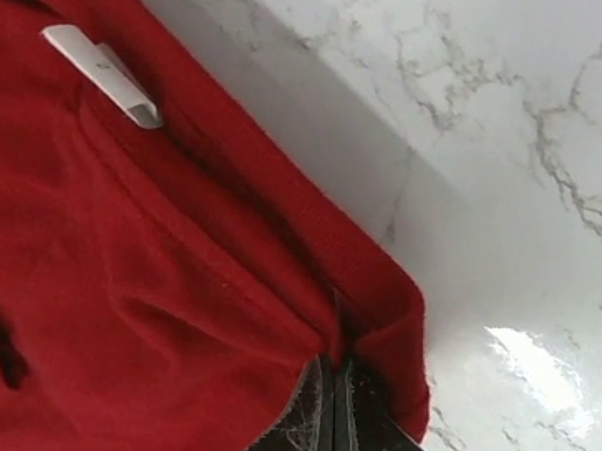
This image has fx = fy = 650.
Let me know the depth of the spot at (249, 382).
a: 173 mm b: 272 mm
a
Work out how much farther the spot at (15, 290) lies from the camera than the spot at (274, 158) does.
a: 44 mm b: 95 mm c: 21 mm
a
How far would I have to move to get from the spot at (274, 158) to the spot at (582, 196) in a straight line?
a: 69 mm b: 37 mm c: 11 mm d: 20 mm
a
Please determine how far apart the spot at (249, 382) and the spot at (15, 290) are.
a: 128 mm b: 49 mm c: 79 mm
c
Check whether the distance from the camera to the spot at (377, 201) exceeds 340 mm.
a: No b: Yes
a
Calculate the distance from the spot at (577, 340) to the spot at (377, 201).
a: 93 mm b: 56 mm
b
